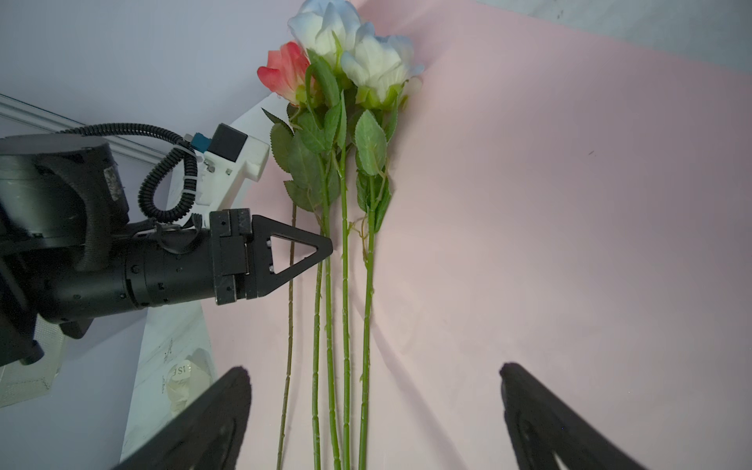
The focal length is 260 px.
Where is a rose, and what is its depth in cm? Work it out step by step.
Pixel: (377, 65)
Edge pixels: (354, 46), (402, 86)
Span in pixels = √((402 − 354)² + (86 − 46)²) = 62 px
True span ≈ 5.2 cm
Distance from the camera = focal length × true span ÷ span in pixels = 260 × 5.2 ÷ 62 = 21.8 cm
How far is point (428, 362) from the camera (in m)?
0.206
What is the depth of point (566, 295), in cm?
16.4
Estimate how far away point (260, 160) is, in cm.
24.3
